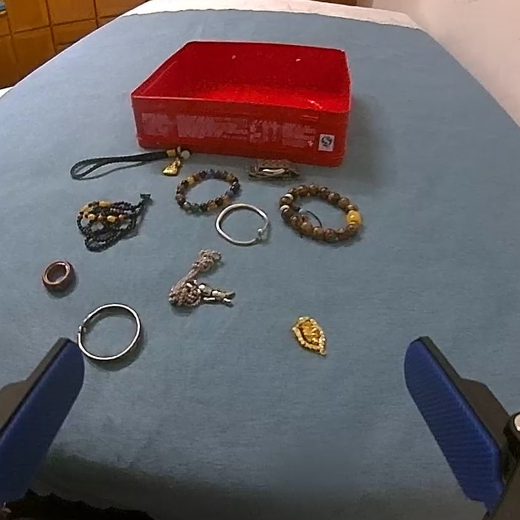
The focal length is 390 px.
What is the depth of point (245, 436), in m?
0.216
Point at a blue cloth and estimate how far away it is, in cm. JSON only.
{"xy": [244, 439], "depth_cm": 21.5}
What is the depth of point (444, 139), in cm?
47.7
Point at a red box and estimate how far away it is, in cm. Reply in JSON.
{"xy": [283, 84], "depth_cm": 58.2}
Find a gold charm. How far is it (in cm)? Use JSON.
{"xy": [308, 333], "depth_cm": 26.4}
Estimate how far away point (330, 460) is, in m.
0.203
